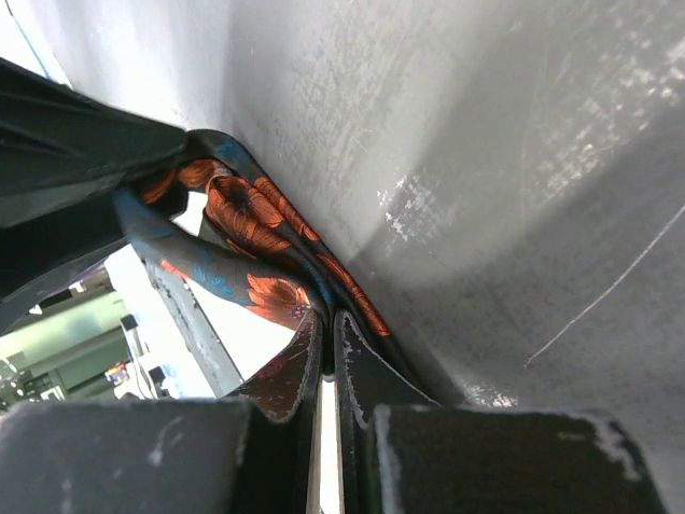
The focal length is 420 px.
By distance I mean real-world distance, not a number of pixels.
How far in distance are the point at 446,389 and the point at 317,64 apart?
0.099m

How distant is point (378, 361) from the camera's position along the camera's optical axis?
98mm

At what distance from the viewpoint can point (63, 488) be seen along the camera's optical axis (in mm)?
30

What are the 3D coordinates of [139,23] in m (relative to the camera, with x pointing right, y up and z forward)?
(-0.099, 0.114, 0.205)

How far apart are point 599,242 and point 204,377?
42.9cm

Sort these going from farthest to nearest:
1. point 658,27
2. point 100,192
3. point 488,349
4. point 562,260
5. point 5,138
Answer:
1. point 100,192
2. point 5,138
3. point 488,349
4. point 562,260
5. point 658,27

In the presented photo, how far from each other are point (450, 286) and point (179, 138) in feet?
0.370

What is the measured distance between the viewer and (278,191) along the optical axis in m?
0.154

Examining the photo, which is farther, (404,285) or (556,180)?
(404,285)

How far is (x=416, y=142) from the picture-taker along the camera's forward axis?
97mm

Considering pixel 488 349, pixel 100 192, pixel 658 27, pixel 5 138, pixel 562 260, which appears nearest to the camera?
pixel 658 27

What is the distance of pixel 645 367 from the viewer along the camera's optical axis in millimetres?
75

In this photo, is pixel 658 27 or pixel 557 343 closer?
pixel 658 27

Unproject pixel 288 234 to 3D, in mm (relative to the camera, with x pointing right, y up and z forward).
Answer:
(-19, 8, 147)

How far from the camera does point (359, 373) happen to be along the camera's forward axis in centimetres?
8.9

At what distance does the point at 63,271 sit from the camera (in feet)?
0.517

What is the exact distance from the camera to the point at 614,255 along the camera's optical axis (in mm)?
72

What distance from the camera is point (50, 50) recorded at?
43.7cm

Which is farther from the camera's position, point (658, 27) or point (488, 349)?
point (488, 349)

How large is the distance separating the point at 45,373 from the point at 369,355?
391.4cm

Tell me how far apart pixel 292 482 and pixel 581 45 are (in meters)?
0.076

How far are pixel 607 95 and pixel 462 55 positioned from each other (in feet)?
0.090

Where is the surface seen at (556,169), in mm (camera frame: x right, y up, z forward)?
(38, 15, 74)
